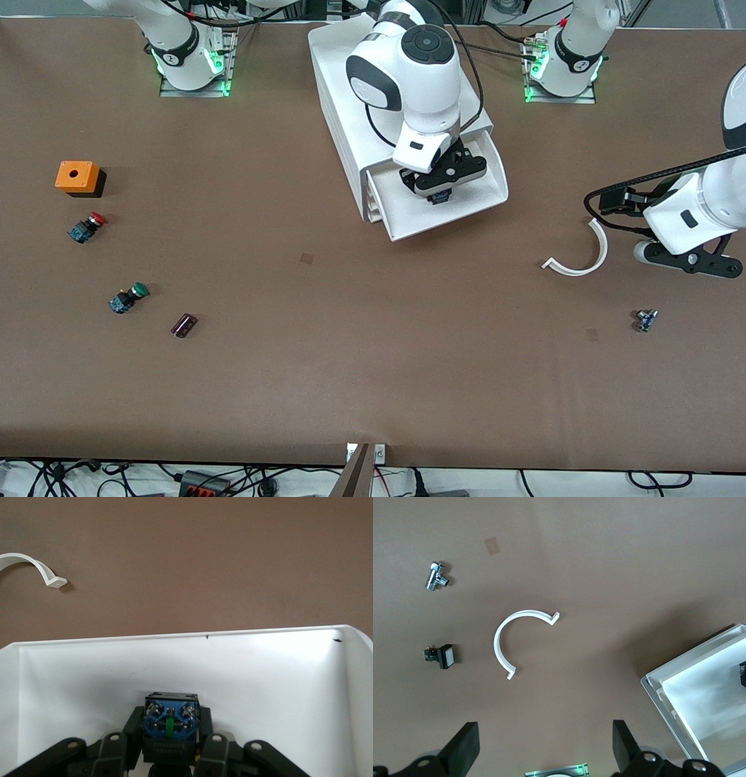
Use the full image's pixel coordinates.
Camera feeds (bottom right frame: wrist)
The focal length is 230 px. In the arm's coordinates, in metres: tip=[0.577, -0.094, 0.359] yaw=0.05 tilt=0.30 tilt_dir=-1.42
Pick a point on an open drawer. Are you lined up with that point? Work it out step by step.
Open drawer: at (699, 696)
Where the gripper would land: (551, 605)
Gap right in the image ~ 0.281 m
Gap up in the image ~ -0.150 m
Image right, in the arm's axes = (cos(yaw), sin(yaw)) = (cos(0.05), sin(0.05)) = (0.999, 0.050)
Image up, in the arm's axes = (-sin(yaw), cos(yaw)) = (-0.050, 0.999)
Move = gap right * image right + gap up * image up = 0.281 * (0.999, 0.050) + (-0.150) * (-0.050, 0.999) = (0.288, -0.136) m
Goal = tip + move = (0.577, -0.094) + (0.288, -0.136) = (0.865, -0.230) m
Length of the move = sqrt(0.288**2 + (-0.136)**2) = 0.318 m
Lined up (within 0.02 m)? 0.318 >= 0.02, so no
